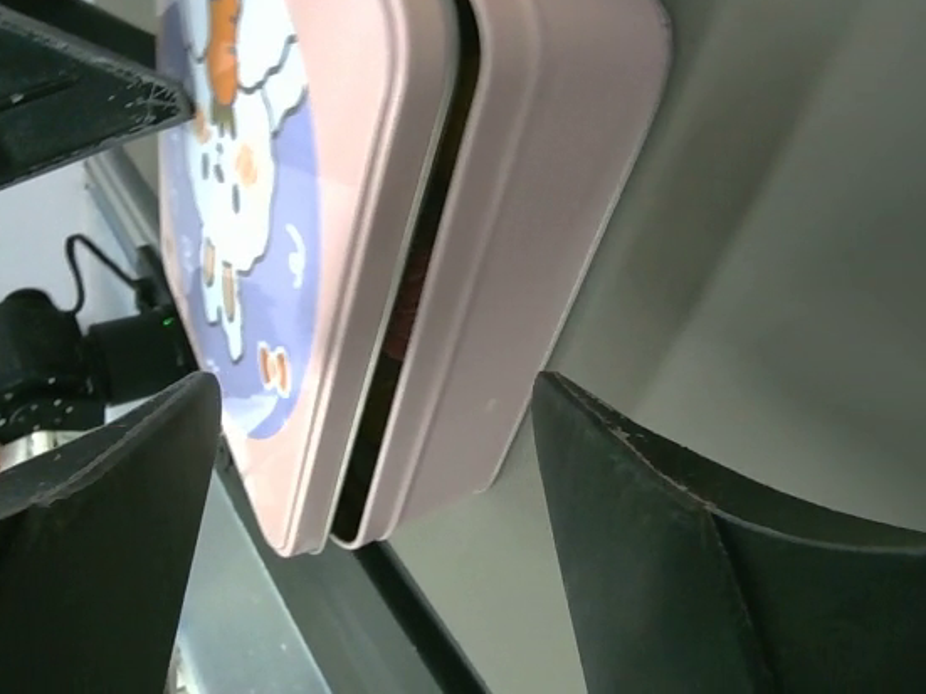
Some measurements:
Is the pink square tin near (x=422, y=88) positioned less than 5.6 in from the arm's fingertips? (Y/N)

Y.

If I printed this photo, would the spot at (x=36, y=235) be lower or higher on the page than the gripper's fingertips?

Higher.

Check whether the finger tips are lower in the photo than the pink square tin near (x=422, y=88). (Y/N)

Y.

